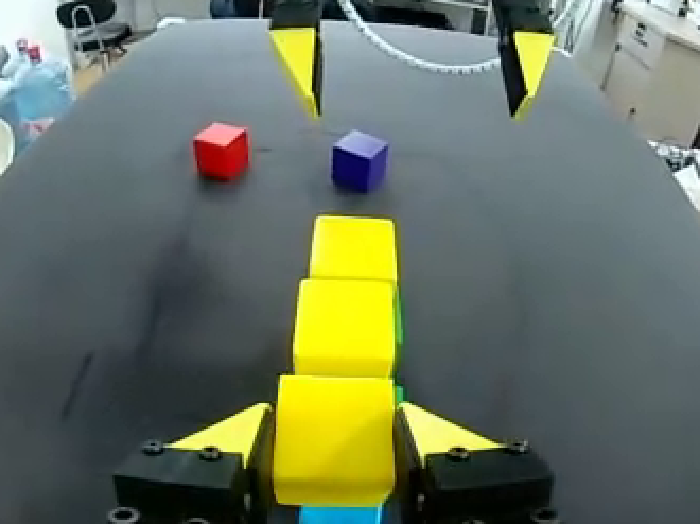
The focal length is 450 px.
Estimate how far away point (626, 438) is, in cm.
18.9
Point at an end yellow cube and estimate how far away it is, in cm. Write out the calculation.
Position in the image: (351, 247)
Edges: (312, 245), (395, 251)
Span in the image = sqrt((395 - 312)^2 + (251 - 245)^2) = 83 px
True span: about 3.0 cm
Depth = focal length * true span / span in the image = 450 * 3.0 / 83 = 16.3 cm
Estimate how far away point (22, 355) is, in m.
0.211
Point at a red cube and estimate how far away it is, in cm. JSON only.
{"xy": [223, 145], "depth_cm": 31.6}
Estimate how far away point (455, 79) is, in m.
0.504
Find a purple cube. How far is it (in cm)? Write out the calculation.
Position in the image: (361, 155)
Edges: (353, 190), (364, 134)
Span in the image = sqrt((364 - 353)^2 + (190 - 134)^2) = 57 px
True span: about 4.2 cm
Depth = focal length * true span / span in the image = 450 * 4.2 / 57 = 33.2 cm
